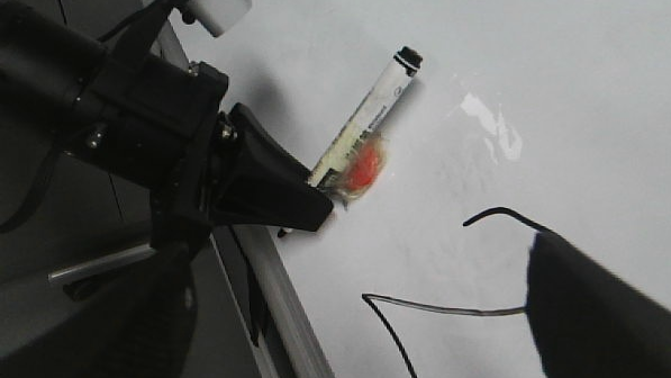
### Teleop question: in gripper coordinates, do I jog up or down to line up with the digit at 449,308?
down

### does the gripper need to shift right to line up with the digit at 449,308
yes

